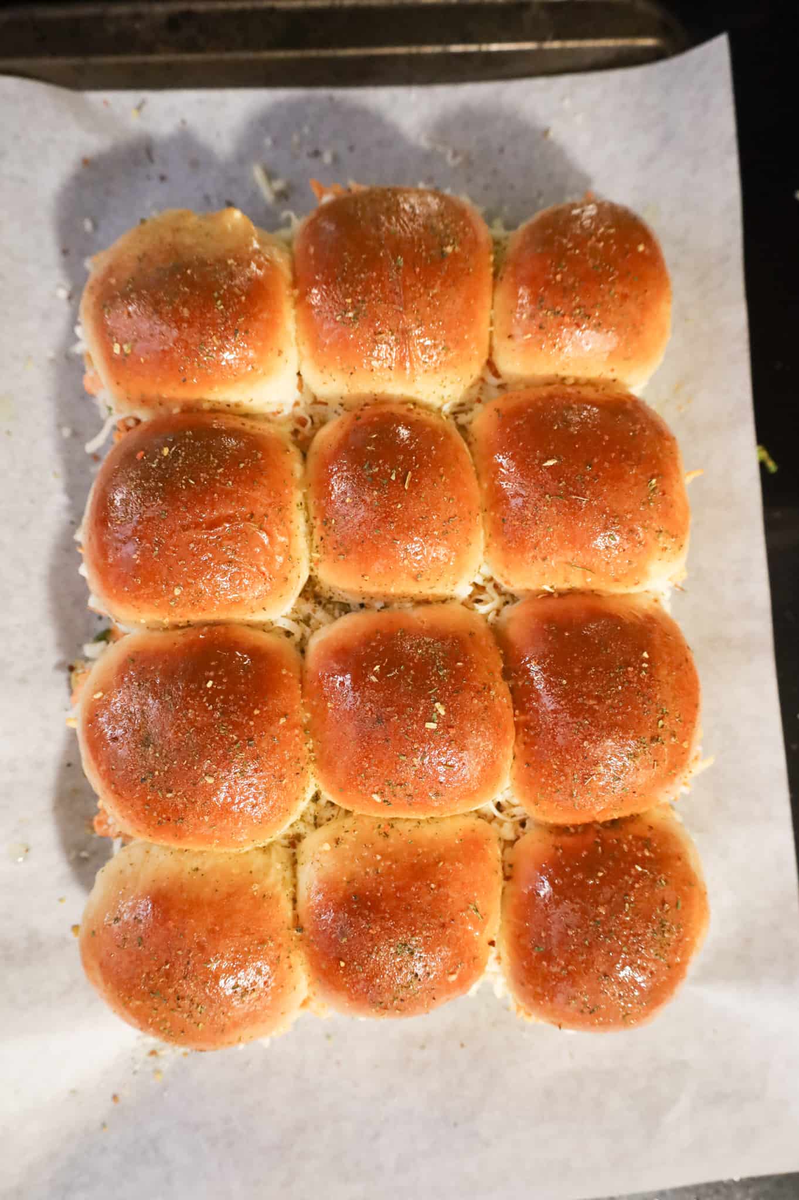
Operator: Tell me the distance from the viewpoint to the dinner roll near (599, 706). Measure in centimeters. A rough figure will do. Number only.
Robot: 23
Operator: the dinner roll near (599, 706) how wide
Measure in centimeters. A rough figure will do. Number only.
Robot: 5
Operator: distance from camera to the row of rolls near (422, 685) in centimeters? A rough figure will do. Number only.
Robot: 23
